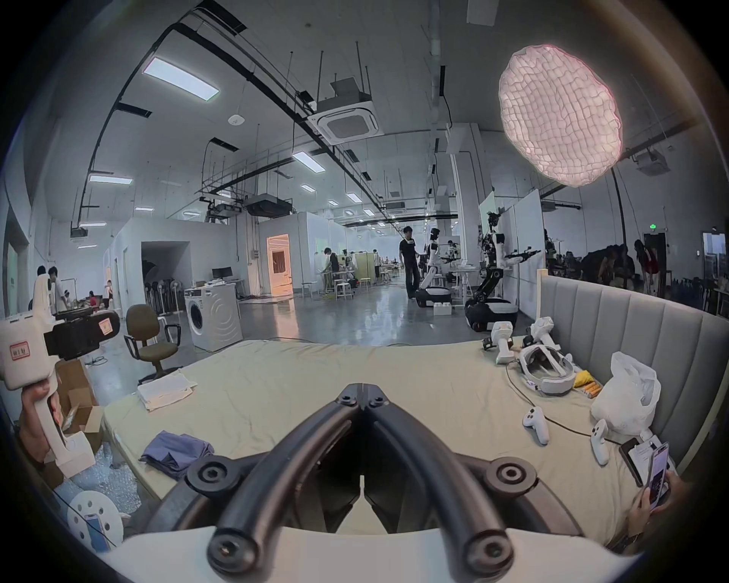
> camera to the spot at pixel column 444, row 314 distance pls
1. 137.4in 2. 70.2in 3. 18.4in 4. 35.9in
1
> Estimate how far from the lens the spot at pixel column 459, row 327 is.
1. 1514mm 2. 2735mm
2
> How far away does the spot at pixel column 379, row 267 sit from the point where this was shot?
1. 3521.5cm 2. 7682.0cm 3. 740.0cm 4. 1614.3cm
3
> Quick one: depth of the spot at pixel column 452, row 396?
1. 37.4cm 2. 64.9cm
2
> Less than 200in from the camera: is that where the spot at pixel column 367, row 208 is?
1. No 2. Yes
1
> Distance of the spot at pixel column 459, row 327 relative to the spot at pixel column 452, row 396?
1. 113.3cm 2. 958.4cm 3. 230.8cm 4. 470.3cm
3
